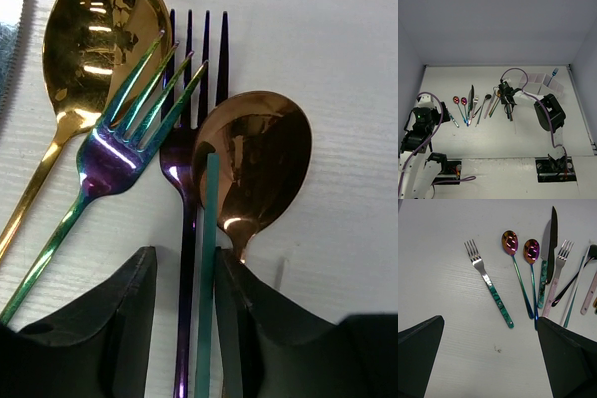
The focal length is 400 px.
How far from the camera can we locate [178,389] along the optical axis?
0.159m

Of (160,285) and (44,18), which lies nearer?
(44,18)

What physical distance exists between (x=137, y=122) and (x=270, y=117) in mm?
46

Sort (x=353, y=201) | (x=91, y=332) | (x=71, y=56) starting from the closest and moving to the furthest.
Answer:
(x=91, y=332), (x=71, y=56), (x=353, y=201)

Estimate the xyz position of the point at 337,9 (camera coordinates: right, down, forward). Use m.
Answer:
(0.047, -0.065, 0.136)

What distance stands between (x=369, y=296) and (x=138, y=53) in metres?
0.125

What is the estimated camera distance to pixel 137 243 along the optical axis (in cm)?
14.9

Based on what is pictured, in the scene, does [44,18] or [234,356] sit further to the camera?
[44,18]

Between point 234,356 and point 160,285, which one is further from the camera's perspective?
point 160,285

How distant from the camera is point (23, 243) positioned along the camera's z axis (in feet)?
0.483

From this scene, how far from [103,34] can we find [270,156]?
0.213 feet

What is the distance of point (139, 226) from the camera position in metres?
0.148

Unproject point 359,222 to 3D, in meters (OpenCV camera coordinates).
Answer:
(0.061, 0.009, 0.151)

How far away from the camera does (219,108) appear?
0.133 metres

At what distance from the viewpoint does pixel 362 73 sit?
140 mm

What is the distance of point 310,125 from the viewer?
0.143 meters

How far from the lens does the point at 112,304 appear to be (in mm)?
88

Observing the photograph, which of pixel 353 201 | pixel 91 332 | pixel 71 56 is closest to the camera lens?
pixel 91 332

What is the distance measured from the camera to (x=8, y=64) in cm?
13.2

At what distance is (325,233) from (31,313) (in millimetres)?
119

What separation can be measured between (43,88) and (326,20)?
0.101m

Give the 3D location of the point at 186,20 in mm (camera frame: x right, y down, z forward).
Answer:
(-4, -61, 134)
